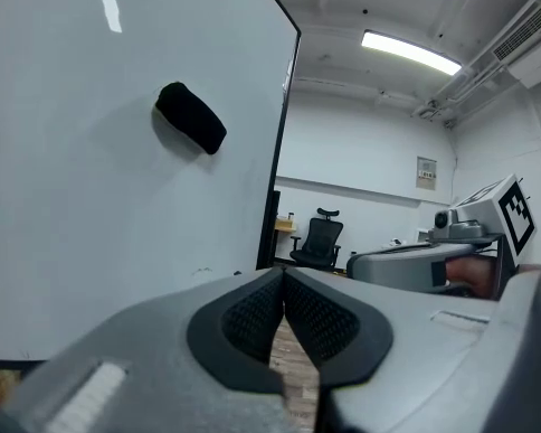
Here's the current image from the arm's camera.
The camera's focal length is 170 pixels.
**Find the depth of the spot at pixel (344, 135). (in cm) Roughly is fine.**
254 centimeters.

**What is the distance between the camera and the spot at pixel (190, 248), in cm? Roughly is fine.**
29 centimeters.

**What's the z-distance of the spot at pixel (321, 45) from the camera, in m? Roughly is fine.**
1.56 meters.

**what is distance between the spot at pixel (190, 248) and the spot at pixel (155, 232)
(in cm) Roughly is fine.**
7 centimeters.

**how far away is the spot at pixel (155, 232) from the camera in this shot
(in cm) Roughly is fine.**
24 centimeters.

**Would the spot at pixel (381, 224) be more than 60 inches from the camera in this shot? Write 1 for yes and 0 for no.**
1

